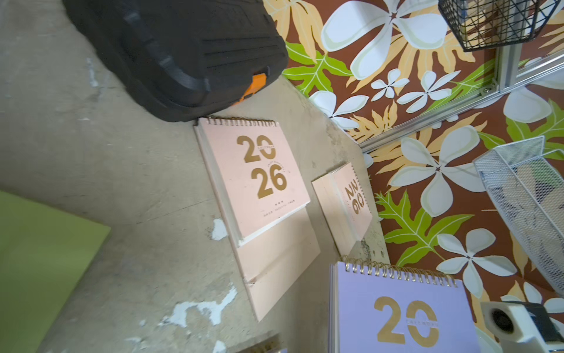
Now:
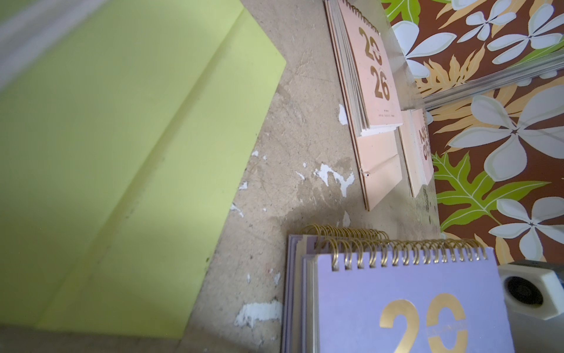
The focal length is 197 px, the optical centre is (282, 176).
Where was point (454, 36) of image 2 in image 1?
[366, 97]
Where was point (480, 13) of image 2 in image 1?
[380, 80]
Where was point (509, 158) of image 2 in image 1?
[439, 193]
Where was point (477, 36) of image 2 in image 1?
[385, 95]
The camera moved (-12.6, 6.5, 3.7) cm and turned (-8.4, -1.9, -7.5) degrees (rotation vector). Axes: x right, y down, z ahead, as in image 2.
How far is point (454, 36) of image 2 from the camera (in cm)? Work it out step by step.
Match in image 1: (366, 97)
Lens distortion: small, but non-square pixels can throw off triangulation
Depth ≈ 46.6 cm
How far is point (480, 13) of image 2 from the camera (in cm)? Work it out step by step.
Match in image 1: (380, 80)
Lens distortion: small, but non-square pixels can throw off triangulation
Depth ≈ 41.8 cm
